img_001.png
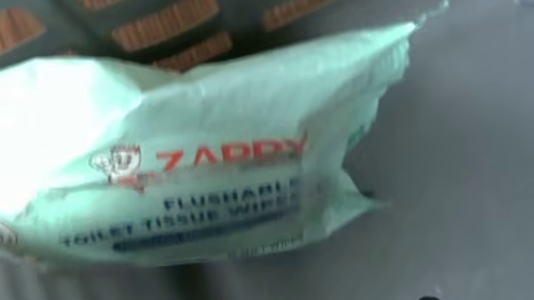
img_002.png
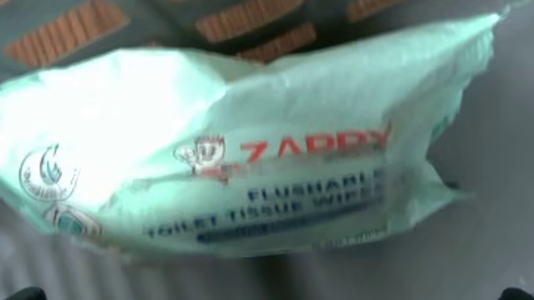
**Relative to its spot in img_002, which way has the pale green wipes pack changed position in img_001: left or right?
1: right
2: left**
2

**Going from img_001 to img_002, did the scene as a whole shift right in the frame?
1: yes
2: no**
1

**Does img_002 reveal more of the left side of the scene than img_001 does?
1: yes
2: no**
1

